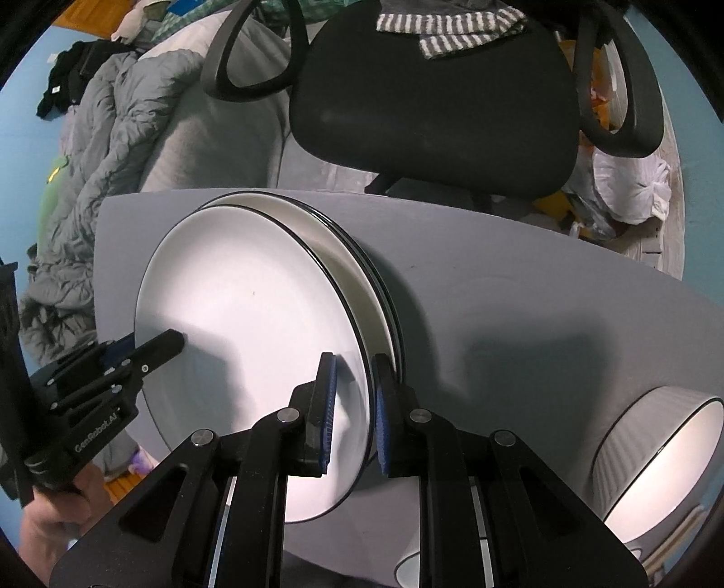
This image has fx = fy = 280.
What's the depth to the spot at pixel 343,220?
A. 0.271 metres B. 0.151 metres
B. 0.151 metres
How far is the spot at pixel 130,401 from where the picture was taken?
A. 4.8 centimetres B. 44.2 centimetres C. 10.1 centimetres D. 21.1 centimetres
C. 10.1 centimetres
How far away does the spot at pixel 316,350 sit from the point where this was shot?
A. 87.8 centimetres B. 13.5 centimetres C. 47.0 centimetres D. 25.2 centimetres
B. 13.5 centimetres
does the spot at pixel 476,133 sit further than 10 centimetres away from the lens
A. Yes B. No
A. Yes
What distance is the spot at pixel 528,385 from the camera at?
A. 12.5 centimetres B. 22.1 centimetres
A. 12.5 centimetres
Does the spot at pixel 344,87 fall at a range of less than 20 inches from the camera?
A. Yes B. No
A. Yes
